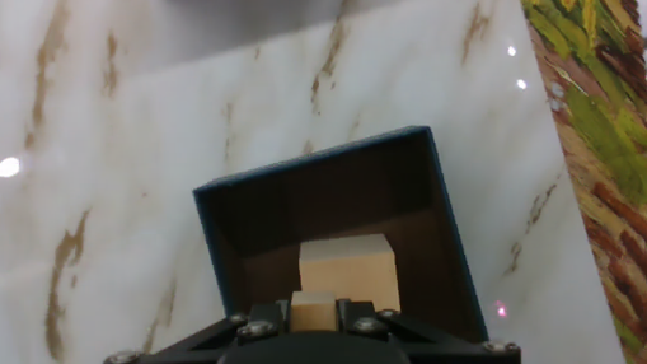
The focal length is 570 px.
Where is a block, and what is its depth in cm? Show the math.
Location: (348, 264)
Edges: (302, 280), (395, 271)
Apparent size = sqrt((395 - 302)^2 + (280 - 271)^2) = 93 px
True size ≈ 5.7 cm
Distance = focal length * true size / apparent size = 570 * 5.7 / 93 = 34.9 cm
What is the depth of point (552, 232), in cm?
40.7
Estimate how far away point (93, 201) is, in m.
0.409
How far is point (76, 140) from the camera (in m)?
0.406
